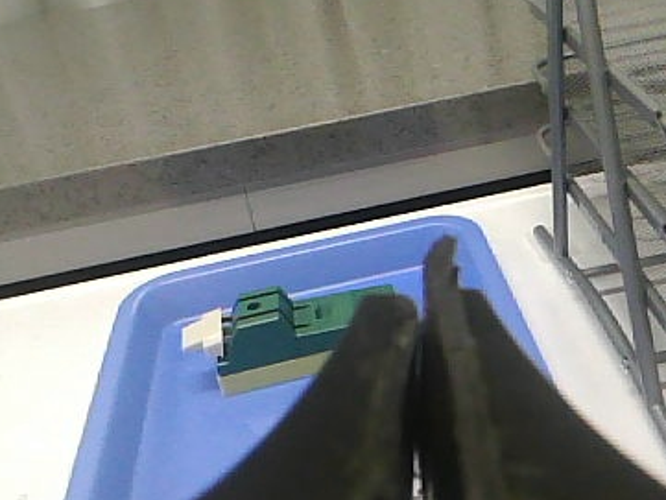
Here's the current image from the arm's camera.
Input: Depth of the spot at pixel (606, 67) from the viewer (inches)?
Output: 17.1
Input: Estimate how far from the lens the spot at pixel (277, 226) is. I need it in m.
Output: 0.767
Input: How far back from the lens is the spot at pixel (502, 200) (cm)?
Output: 74.5
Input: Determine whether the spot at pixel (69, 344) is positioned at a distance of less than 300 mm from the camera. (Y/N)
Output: N
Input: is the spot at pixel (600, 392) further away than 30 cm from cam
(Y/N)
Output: Y
